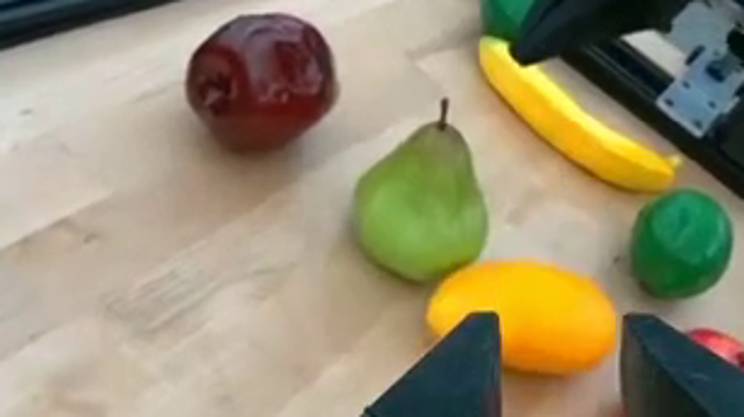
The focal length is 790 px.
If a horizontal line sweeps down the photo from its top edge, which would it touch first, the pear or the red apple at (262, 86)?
The red apple

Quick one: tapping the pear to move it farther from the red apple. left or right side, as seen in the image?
Left

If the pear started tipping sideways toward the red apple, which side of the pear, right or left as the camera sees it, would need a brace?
Left

